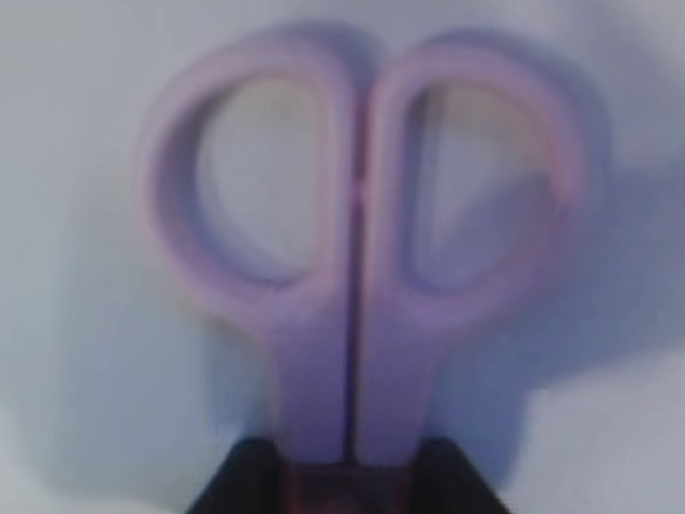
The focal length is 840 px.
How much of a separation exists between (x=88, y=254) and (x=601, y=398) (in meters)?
0.070

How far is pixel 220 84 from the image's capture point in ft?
0.312

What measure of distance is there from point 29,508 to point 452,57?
0.086 meters

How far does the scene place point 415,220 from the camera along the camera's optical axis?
0.335 ft

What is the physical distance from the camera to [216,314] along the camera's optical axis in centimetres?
10.3

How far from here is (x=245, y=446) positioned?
113 mm

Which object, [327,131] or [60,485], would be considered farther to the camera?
[60,485]

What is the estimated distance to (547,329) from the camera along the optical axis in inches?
4.33

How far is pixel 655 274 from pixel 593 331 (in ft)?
0.034

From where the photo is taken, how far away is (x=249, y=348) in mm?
111

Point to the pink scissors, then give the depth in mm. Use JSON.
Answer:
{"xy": [353, 307], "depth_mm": 104}

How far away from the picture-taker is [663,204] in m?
0.104

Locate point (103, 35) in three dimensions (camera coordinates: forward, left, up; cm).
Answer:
(9.7, 2.7, 2.5)

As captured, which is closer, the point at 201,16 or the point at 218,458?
the point at 201,16

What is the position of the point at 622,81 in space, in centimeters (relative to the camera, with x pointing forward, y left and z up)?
(9.9, -3.2, 2.0)

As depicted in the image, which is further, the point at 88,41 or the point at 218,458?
the point at 218,458

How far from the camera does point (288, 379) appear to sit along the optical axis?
106 millimetres
